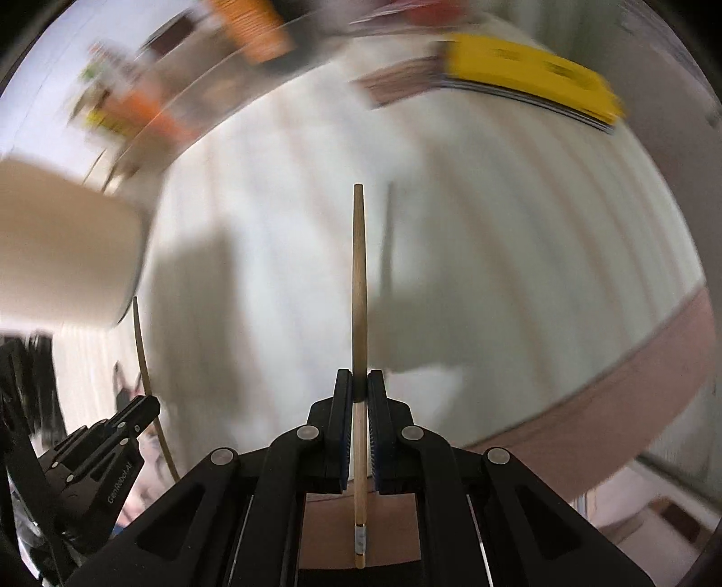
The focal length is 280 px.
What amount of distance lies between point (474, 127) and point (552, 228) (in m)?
0.11

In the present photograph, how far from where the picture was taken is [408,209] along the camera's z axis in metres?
0.20

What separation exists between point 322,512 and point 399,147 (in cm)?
30.5

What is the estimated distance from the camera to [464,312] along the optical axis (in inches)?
7.23

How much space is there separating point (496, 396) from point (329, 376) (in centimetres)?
12.0

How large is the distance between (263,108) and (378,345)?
0.904ft

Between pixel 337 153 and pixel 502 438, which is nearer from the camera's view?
pixel 502 438

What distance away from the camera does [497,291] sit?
0.18m

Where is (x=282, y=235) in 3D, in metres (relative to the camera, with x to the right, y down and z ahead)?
(-0.064, -0.058, 0.212)

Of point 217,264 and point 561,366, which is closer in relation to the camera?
point 561,366

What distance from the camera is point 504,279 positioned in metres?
0.18

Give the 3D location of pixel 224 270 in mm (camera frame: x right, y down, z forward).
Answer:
(-118, -32, 218)

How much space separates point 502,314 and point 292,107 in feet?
0.91

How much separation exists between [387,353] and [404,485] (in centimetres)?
12.5

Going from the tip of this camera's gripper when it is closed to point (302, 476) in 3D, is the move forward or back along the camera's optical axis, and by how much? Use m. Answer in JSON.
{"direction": "back", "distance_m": 0.067}

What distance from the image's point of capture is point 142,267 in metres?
0.24

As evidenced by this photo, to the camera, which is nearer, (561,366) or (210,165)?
(561,366)

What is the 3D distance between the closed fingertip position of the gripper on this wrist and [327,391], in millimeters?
70

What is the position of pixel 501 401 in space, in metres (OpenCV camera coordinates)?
(0.099, 0.066, 0.170)

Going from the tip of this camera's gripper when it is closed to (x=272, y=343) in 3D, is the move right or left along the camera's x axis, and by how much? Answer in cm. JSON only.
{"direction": "left", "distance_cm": 6.9}

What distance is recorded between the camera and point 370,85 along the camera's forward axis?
212 millimetres

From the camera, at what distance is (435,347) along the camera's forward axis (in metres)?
0.18

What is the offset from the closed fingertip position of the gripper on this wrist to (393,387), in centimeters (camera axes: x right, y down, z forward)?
(2.1, 1.8, 5.4)

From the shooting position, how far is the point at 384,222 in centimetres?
19.8

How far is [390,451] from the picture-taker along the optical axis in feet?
0.23
